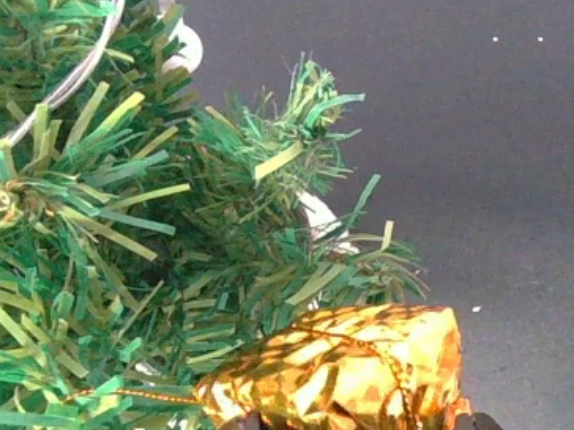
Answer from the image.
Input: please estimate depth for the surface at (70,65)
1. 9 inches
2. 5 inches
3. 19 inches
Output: 2
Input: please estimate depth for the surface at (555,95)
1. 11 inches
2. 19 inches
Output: 1
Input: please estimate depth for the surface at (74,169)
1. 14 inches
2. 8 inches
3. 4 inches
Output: 3
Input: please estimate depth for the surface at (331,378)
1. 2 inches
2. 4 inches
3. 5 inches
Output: 2
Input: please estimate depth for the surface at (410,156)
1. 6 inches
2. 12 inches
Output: 2
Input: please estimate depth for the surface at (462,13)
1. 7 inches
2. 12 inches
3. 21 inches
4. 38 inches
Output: 2
